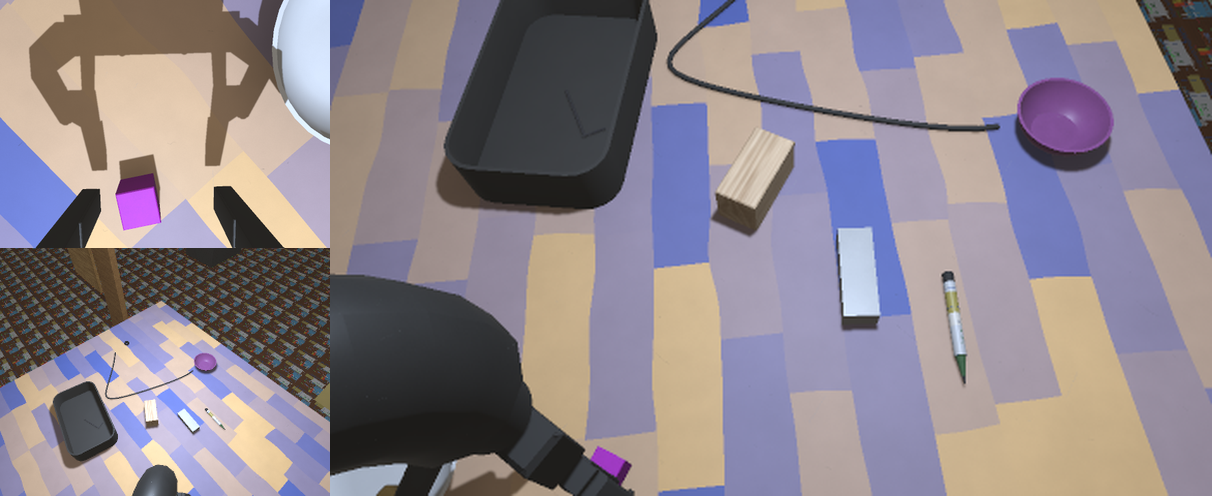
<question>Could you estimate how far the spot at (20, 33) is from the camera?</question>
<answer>146 mm</answer>
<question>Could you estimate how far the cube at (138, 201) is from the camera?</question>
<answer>142 mm</answer>
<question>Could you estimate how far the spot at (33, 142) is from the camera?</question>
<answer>157 mm</answer>
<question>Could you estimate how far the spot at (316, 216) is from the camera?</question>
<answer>180 mm</answer>
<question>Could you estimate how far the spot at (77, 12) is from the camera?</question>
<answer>147 mm</answer>
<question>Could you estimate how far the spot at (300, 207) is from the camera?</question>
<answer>178 mm</answer>
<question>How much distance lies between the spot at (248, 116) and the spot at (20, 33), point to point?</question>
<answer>171 mm</answer>
